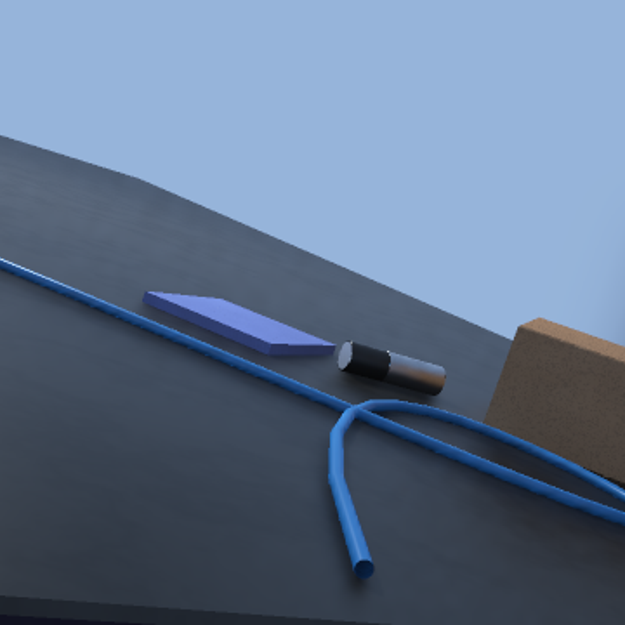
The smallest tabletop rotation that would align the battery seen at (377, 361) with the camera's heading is 68°.
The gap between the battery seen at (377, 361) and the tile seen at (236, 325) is 15 millimeters.
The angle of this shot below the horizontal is 6°.
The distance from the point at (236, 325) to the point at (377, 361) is 66 millimeters.
